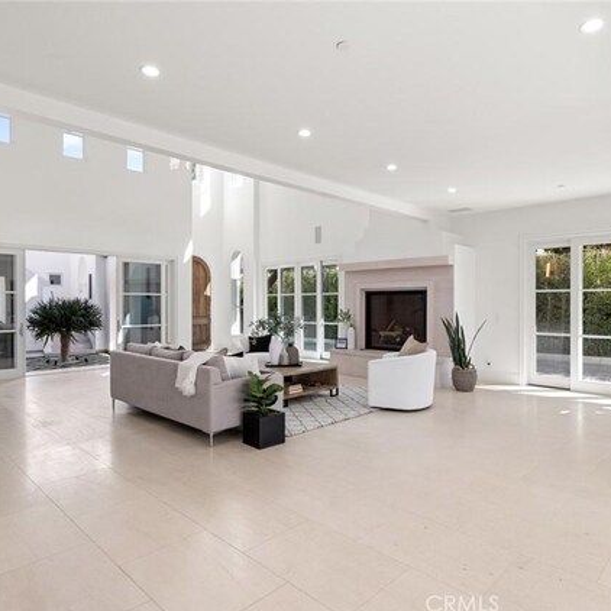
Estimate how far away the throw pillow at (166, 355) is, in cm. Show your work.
Edge pixels: (151, 351), (185, 356)
Actual size ≈ 37.7 cm
Size in the image = sqrt((185 - 151)^2 + (356 - 351)^2) = 34 px
Focal length ≈ 460 px
Depth = focal length * actual size / size in the image = 460 * 37.7 / 34 = 510.1 cm
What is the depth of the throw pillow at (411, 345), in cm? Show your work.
Edge pixels: (400, 348), (428, 348)
Actual size ≈ 35.9 cm
Size in the image = 428 - 400 = 28 px
Depth = focal length * actual size / size in the image = 460 * 35.9 / 28 = 589.8 cm
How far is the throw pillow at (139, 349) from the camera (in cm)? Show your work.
Edge pixels: (125, 346), (153, 350)
Actual size ≈ 32.7 cm
Size in the image = sqrt((153 - 125)^2 + (350 - 346)^2) = 28 px
Depth = focal length * actual size / size in the image = 460 * 32.7 / 28 = 537.2 cm
